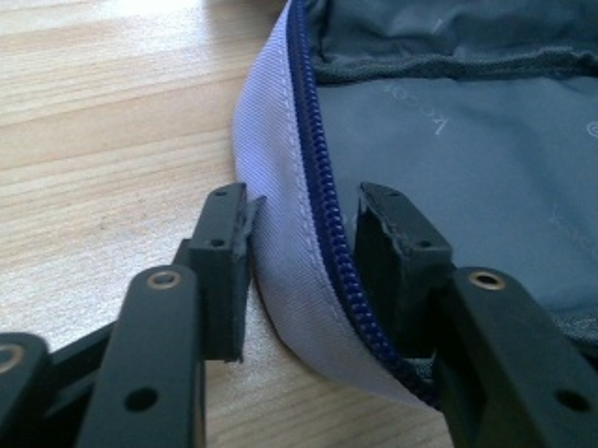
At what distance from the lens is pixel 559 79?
0.159 meters

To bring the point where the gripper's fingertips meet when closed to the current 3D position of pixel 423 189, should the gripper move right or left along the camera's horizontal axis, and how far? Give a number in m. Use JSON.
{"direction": "right", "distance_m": 0.033}

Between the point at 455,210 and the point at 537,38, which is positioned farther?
the point at 537,38

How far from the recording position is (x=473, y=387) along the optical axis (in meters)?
0.064

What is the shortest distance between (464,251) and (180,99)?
98mm

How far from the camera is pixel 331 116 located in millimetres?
134

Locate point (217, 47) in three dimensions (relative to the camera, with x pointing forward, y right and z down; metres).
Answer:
(0.141, -0.029, -0.062)

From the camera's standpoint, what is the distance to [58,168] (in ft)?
0.363

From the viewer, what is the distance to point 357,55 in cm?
14.1

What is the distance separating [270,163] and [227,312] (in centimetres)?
3.7

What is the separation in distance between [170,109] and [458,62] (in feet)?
0.335

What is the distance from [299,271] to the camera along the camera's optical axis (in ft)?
0.272

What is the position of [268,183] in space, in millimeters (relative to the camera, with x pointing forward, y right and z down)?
(94, -7, -9)

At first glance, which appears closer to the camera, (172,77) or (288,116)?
(288,116)

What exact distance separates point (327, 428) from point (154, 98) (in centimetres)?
10.9

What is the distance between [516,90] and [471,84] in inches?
0.68

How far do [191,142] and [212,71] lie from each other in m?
0.030

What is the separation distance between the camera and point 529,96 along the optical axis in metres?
0.152

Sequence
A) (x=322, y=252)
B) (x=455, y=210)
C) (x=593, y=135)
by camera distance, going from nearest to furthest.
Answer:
1. (x=322, y=252)
2. (x=455, y=210)
3. (x=593, y=135)

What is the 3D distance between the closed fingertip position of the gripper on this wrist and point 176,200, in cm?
4.1

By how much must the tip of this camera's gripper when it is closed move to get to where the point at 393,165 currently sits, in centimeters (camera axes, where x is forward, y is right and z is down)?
(1.2, 2.5, -2.4)

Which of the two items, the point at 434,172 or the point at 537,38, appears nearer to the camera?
the point at 434,172

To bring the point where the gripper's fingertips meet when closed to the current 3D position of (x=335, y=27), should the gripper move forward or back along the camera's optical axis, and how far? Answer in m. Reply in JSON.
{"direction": "forward", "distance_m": 0.021}

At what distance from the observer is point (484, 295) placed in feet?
0.221

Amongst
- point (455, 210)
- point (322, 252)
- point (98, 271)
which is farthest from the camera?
point (455, 210)

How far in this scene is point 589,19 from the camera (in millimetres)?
155

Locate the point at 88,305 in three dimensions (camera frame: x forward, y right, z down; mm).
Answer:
(98, -53, 20)
